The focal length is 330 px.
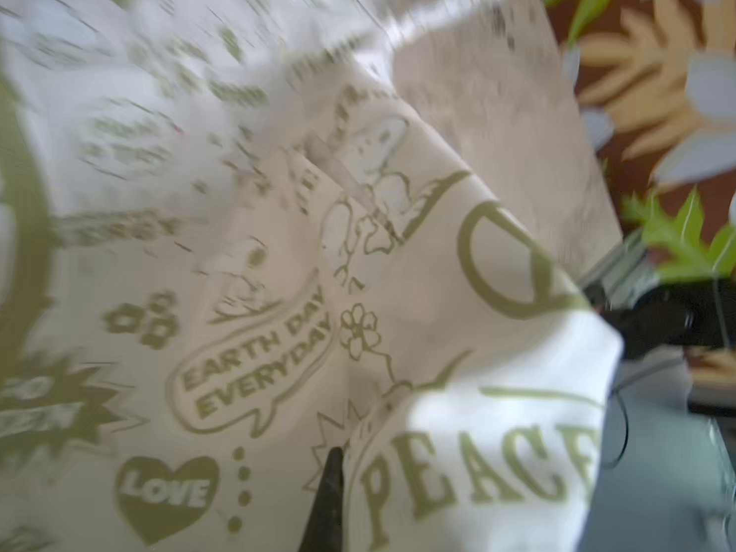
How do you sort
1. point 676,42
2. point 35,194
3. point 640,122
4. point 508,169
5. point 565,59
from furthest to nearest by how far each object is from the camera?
point 565,59
point 640,122
point 676,42
point 508,169
point 35,194

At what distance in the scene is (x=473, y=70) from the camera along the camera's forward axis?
434 millimetres

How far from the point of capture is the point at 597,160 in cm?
64.8

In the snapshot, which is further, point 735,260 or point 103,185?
point 735,260

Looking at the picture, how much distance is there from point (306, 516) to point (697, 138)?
719 mm

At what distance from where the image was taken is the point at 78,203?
0.610 feet

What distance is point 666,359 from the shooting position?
614 mm

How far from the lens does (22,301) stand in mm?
168

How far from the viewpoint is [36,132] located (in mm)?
178

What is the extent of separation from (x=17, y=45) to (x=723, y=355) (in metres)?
0.950

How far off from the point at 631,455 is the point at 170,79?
0.689 m

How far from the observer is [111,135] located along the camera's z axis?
0.646ft

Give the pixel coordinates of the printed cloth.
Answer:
(234, 294)

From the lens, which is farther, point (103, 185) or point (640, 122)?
point (640, 122)

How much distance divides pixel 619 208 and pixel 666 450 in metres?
0.388

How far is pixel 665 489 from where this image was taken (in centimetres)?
54.1

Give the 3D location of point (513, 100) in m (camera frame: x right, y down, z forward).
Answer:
(0.198, -0.225, 0.476)

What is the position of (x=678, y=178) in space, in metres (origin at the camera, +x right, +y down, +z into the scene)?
(0.499, -0.147, 0.575)
